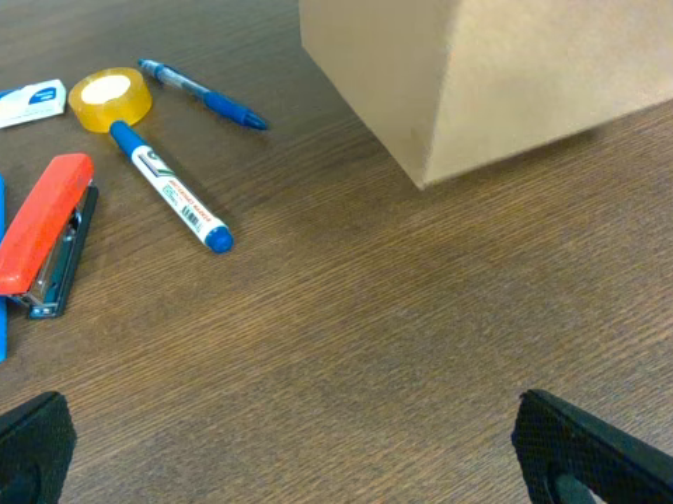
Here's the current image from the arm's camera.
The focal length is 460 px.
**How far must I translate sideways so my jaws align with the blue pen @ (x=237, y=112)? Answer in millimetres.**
42 left

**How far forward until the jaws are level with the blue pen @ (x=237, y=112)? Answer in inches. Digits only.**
9.9

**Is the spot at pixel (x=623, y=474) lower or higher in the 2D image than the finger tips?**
lower

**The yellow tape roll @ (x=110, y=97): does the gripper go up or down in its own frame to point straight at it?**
up

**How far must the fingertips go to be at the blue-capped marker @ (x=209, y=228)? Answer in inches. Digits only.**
6.6

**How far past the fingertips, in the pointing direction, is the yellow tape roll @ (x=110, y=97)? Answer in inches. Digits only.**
10.5

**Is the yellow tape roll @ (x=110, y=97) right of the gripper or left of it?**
left

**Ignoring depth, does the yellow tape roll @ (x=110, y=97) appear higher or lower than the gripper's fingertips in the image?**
higher

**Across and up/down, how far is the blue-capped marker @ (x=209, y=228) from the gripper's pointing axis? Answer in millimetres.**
49 left, then 25 down

